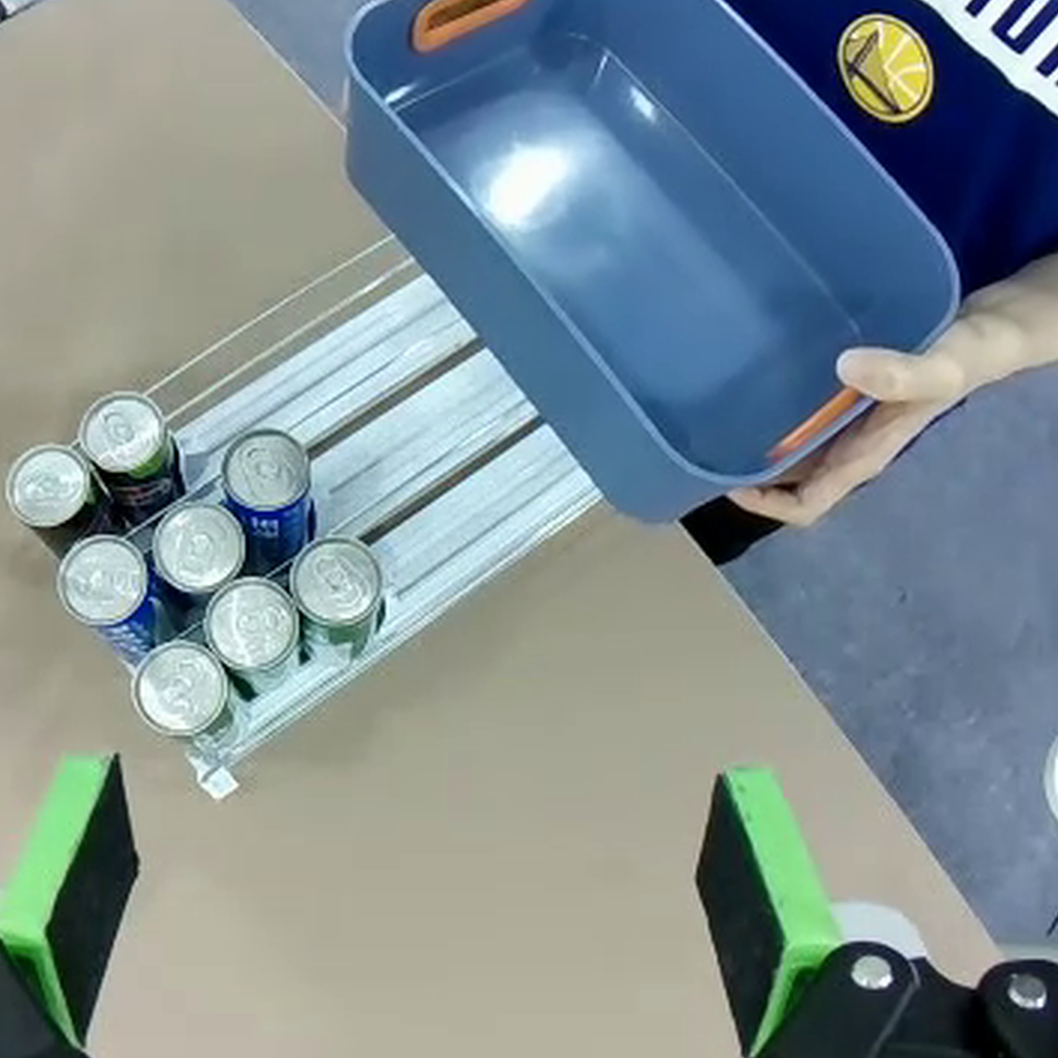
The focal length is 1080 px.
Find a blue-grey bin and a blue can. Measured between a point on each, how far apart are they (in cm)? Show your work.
Blue-grey bin: pixel (644, 210), depth ≈ 56.5 cm
Blue can: pixel (264, 470), depth ≈ 61.4 cm
Difference across the image ≈ 25.4 cm
Depth difference = 61.4 - 56.5 = 4.9 cm
Straight-line distance = sqrt(difference across the image^2 + depth difference^2) = sqrt(25.4^2 + 4.9^2) = 25.9 cm
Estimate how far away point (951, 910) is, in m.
0.678
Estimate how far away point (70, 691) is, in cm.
70.4
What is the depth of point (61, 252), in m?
0.813
